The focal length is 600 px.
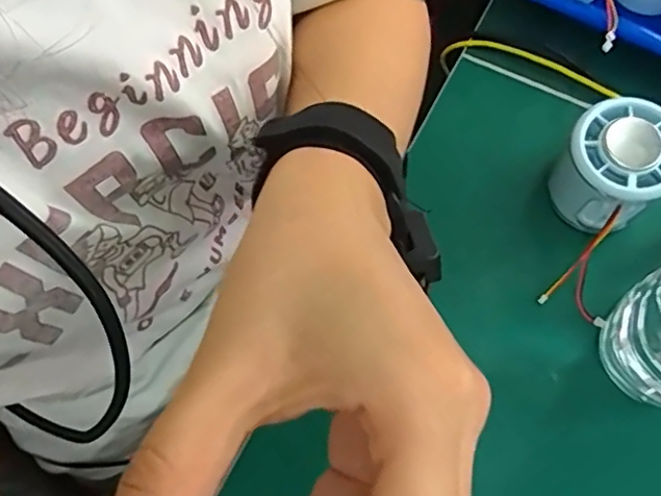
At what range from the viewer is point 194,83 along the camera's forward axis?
23.3 cm

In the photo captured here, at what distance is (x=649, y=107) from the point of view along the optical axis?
11.94 inches

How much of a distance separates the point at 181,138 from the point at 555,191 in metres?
0.210

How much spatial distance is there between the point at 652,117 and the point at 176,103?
0.235 m

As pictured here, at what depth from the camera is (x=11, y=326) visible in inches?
9.38

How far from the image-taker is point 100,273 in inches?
10.41

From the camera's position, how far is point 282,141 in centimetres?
20.4

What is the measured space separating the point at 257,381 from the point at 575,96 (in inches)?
12.20

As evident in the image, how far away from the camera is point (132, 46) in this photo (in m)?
0.210

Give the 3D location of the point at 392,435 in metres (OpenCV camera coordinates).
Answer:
(0.014, 0.040, 0.130)

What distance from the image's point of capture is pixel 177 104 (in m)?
0.231

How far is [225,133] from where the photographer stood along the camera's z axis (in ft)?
0.844

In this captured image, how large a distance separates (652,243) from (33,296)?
328 millimetres

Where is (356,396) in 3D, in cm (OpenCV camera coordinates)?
(0.6, 3.3, 13.6)

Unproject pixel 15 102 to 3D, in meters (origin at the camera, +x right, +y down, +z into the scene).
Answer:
(-0.099, -0.046, 0.193)

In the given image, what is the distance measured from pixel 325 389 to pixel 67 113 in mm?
139

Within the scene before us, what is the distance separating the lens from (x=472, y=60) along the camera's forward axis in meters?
0.390
